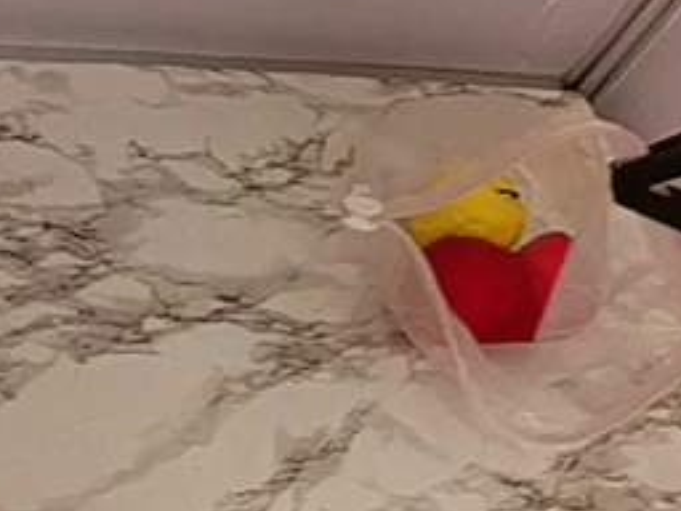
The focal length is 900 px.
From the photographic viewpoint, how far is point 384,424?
53.0 cm

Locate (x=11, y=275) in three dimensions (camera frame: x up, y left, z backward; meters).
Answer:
(-0.014, 0.182, -0.477)

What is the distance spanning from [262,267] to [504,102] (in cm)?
32.4

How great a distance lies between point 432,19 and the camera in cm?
72.6

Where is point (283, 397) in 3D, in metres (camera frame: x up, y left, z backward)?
(-0.082, 0.033, -0.511)

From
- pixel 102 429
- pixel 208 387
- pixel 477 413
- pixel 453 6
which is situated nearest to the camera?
pixel 102 429

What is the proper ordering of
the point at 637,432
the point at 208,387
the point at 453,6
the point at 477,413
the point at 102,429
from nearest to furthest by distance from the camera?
1. the point at 102,429
2. the point at 208,387
3. the point at 477,413
4. the point at 637,432
5. the point at 453,6

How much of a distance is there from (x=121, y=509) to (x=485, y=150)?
1.402 feet

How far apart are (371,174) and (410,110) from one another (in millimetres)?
92

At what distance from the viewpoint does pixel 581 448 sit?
581 mm

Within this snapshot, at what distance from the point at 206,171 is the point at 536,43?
0.377 meters

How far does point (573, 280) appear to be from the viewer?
67.0cm

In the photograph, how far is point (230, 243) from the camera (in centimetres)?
55.9

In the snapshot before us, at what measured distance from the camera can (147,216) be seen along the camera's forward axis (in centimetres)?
54.3

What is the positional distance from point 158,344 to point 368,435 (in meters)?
0.132

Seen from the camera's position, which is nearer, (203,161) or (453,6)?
(203,161)

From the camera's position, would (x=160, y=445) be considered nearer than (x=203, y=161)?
Yes

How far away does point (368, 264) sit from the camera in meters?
0.595

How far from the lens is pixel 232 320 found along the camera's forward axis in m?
0.527

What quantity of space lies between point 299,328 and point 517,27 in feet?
1.262

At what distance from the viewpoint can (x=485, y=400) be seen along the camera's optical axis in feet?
1.868

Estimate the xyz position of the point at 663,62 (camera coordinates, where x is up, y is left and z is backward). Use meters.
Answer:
(0.181, -0.309, -0.805)

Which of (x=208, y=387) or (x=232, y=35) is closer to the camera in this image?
(x=208, y=387)
